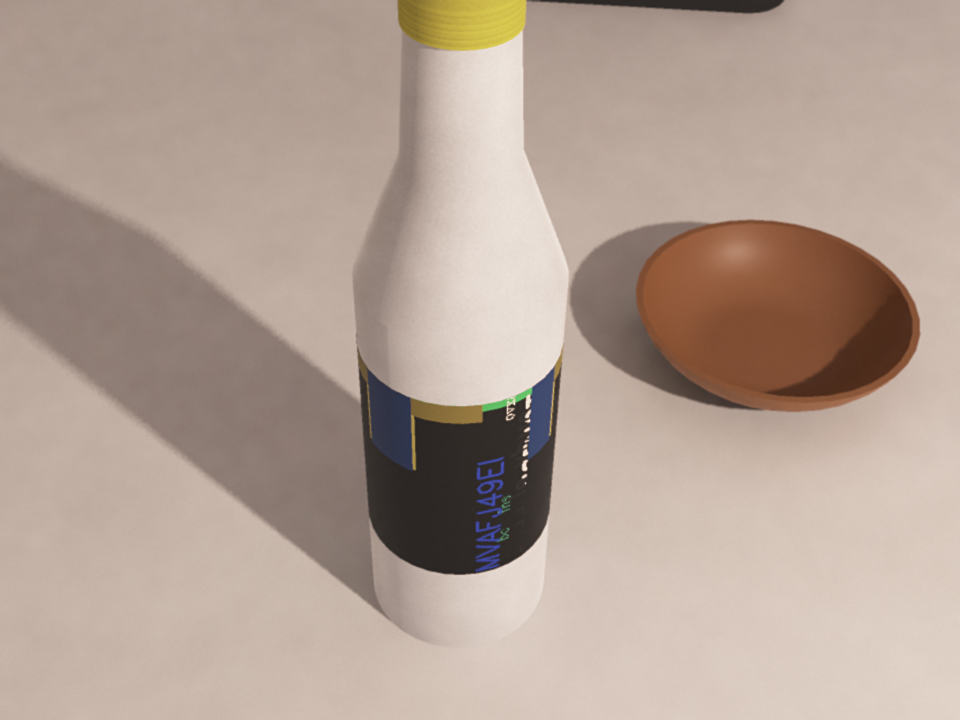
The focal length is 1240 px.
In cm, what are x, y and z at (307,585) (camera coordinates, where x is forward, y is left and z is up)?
(43.4, 6.0, -7.9)

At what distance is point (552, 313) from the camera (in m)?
0.332

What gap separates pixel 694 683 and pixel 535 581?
6.2 cm

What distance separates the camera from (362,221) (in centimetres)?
58.9

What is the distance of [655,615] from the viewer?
1.400 feet

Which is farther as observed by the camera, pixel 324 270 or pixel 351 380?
pixel 324 270

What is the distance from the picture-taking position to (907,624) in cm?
42.6

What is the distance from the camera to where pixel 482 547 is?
0.381 m

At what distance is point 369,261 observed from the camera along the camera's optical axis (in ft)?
1.078

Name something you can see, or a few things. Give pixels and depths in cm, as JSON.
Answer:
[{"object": "bowl", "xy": [777, 314], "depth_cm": 53.8}]

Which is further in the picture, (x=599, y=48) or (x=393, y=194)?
(x=599, y=48)

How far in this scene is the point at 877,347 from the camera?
0.510 m

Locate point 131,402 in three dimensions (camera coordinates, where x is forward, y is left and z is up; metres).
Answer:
(0.498, 0.140, -0.017)

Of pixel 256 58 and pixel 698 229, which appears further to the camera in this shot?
pixel 256 58

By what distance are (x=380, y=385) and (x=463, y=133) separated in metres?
0.082

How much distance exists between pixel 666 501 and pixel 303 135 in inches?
11.57

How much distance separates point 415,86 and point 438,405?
89 millimetres

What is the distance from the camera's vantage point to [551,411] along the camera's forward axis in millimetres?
363
